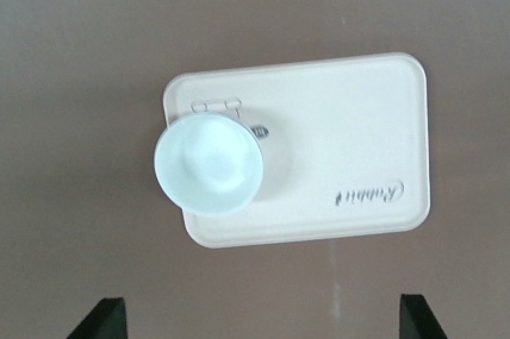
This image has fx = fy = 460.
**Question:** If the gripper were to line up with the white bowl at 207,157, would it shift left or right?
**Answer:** left

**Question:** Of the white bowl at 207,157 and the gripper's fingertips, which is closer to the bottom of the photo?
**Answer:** the gripper's fingertips

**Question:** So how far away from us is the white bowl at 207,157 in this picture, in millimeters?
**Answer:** 547

